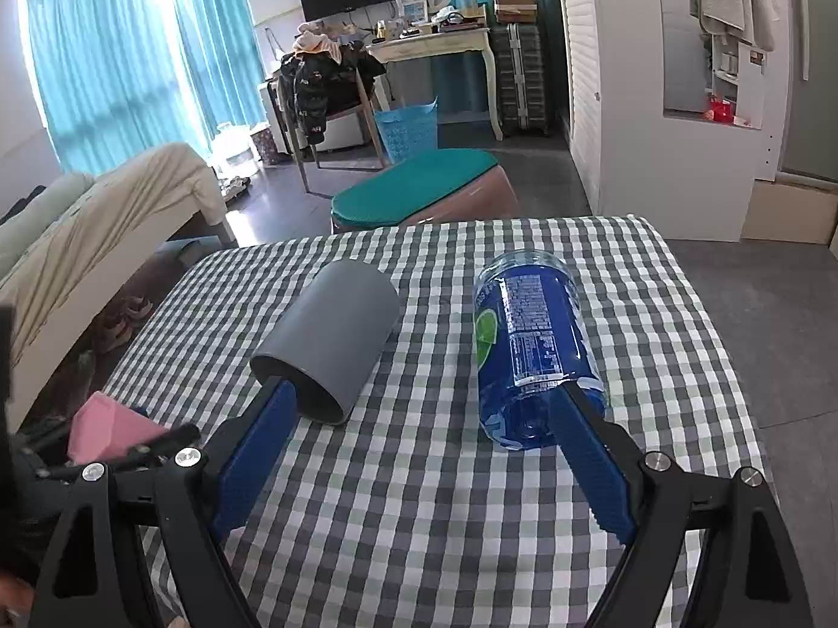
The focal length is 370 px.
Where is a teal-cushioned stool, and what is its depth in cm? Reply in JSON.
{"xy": [455, 184], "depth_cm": 60.0}
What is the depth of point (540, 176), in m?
1.658
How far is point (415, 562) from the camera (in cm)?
15.3
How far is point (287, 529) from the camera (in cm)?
17.4
